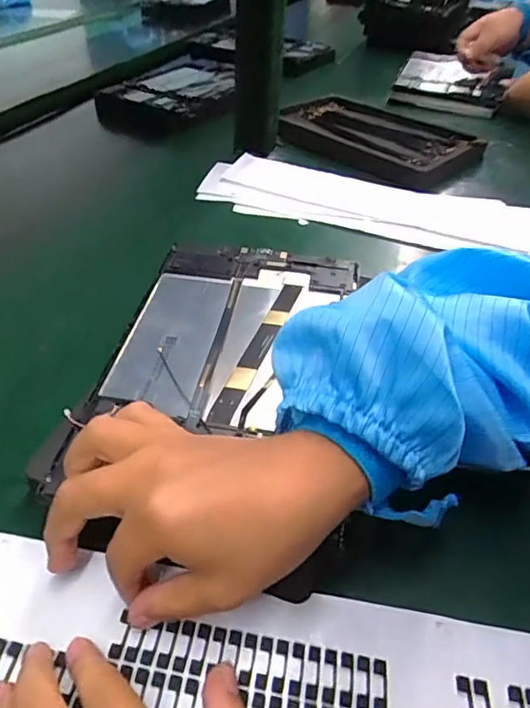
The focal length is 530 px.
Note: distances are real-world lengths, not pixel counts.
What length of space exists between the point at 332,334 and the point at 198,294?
178 millimetres

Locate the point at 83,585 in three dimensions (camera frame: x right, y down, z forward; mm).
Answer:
(-84, 107, 245)

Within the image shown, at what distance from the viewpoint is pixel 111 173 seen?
0.785m

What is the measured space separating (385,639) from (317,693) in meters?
0.038

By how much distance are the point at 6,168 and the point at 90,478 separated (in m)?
0.724

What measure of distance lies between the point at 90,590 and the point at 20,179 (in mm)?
730

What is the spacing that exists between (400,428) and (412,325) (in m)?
0.042

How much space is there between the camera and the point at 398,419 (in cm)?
21.4

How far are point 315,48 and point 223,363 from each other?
865mm

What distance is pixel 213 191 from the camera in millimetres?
544

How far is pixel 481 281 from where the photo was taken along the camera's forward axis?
10.29 inches

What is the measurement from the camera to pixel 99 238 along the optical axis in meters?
0.885

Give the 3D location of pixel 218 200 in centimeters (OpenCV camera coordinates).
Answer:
(-4.8, -15.9, 54.0)

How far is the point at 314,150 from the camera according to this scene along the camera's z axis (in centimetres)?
62.7

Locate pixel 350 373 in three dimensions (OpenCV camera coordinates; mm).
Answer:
(35, 8, 218)

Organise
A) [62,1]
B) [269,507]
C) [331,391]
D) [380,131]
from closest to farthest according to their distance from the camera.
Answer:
1. [269,507]
2. [331,391]
3. [380,131]
4. [62,1]

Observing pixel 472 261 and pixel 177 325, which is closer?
pixel 472 261

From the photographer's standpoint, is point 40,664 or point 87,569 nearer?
point 40,664

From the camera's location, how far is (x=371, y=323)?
8.61 inches

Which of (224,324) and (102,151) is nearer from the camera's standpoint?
(224,324)

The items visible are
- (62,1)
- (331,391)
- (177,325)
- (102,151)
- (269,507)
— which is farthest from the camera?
(62,1)

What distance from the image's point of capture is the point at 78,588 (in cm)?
24.3

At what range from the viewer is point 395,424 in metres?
0.215
